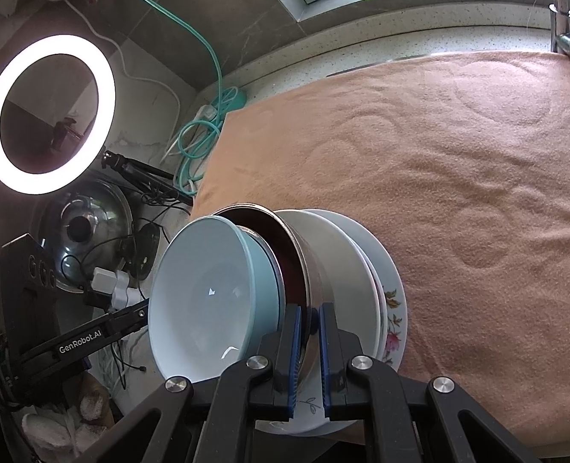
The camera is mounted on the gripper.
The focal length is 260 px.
Please give distance of the point at (294,432) from the point at (185,250). (Unit: centimeters) Answer in a sentence. The point at (294,432) and the point at (185,250) sit about 14.8 cm from each other.
Please give distance of the point at (507,165) from the point at (365,365). (Unit: centimeters) Answer in a sentence. The point at (507,165) and the point at (365,365) sit about 21.1 cm from each other.
Please give distance of the point at (410,213) from the point at (503,145). (Unit: centimeters) Answer in a sentence. The point at (410,213) and the point at (503,145) sit about 11.4 cm from each other.
Next: depth of the point at (410,213) minus depth of the point at (185,250). (Unit: centimeters) Answer in a sentence. The point at (410,213) is more remote from the camera than the point at (185,250) by 3.5 cm.
